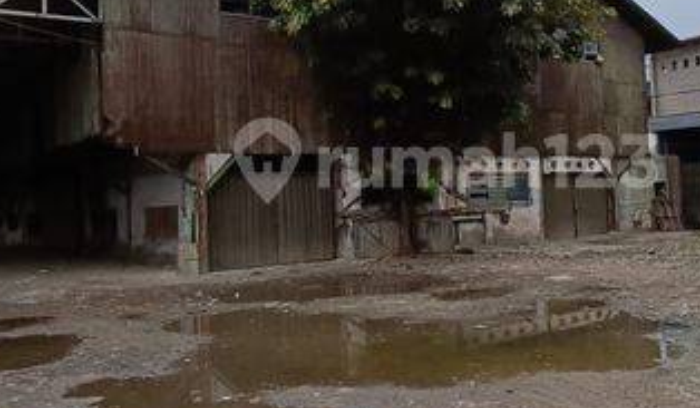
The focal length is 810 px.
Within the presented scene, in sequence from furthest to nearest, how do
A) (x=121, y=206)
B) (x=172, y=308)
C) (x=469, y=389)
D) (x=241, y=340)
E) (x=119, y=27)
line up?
(x=121, y=206) → (x=119, y=27) → (x=172, y=308) → (x=241, y=340) → (x=469, y=389)

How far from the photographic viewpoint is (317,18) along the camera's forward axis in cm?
1643

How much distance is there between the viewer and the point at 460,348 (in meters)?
8.19

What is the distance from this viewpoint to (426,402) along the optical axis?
624cm

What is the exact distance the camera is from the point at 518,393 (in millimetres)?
6312

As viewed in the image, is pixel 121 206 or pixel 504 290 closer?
pixel 504 290

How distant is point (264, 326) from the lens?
33.6ft

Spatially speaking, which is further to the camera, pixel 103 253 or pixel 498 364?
pixel 103 253

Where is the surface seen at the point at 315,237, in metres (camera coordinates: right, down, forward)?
(-0.71, 0.73, 18.58)

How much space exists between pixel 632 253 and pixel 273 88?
863cm

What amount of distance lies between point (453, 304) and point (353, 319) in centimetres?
164

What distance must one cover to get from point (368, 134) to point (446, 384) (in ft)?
40.1

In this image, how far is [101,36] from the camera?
52.3ft

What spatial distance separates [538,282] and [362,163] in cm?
665

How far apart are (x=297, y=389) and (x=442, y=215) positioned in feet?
43.7

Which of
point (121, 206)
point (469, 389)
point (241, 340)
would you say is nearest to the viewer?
point (469, 389)

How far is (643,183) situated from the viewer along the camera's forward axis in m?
25.1

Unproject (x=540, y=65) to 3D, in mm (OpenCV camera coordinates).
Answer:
(5351, -3872, 22107)

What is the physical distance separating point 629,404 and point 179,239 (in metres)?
12.9

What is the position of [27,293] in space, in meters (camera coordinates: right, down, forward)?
(-5.46, 1.50, 14.88)

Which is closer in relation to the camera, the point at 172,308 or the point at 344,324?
the point at 344,324

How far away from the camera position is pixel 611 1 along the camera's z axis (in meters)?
23.7

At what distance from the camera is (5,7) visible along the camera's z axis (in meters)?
16.3
